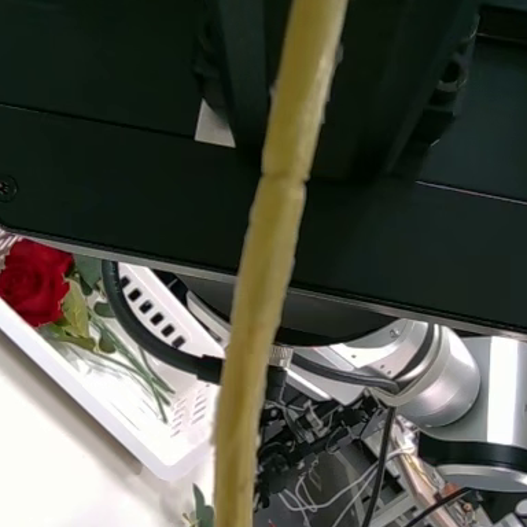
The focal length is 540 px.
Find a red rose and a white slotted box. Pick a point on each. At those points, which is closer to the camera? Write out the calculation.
Red rose: pixel (34, 280), depth ≈ 60.0 cm
White slotted box: pixel (199, 420), depth ≈ 70.5 cm
Compare the depths: 60.0 < 70.5
Closer: red rose
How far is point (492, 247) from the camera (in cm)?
8.4
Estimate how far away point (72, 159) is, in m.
0.086
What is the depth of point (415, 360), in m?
0.328
